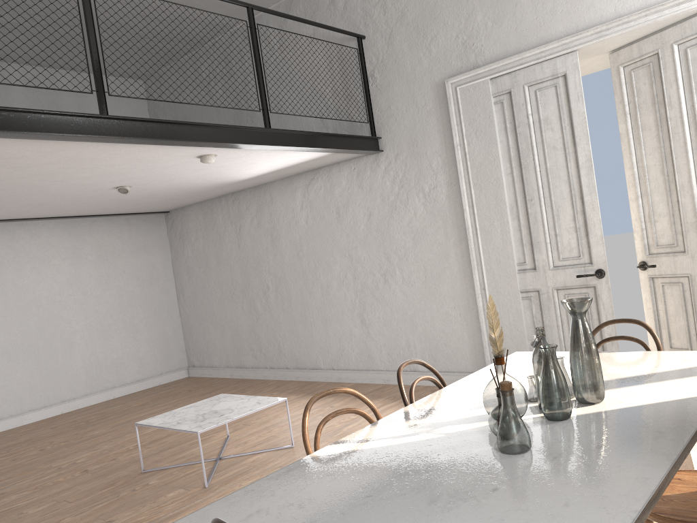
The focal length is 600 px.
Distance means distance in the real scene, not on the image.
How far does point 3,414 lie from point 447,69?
6310mm

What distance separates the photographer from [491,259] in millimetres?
5592

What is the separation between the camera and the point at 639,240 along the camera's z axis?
5.11 m

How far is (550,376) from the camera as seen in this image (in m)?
2.07

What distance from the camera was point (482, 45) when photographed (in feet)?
17.7

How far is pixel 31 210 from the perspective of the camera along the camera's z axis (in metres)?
6.75

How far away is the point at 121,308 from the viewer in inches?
328

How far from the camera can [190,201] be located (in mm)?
8125

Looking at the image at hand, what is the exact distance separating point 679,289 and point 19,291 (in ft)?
23.4

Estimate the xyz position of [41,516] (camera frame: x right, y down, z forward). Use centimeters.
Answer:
(-208, 169, 409)

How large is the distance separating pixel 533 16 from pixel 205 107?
4.59 metres

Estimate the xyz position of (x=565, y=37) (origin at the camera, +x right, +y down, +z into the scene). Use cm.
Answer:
(178, -187, 493)

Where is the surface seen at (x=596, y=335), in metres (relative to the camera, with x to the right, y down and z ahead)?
(2.09, 0.58, 5.08)

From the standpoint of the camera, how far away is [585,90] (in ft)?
138

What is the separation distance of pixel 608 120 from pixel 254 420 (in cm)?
4286

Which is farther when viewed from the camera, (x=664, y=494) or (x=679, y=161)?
(x=679, y=161)

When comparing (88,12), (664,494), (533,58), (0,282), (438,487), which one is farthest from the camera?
(0,282)

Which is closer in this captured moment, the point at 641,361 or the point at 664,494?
the point at 664,494

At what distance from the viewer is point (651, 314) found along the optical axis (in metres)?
5.11

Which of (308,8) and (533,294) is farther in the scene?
(308,8)

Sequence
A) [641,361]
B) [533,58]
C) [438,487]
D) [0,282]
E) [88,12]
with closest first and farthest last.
[438,487]
[641,361]
[88,12]
[533,58]
[0,282]

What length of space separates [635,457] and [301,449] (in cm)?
339

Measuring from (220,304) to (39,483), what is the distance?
3.78 m
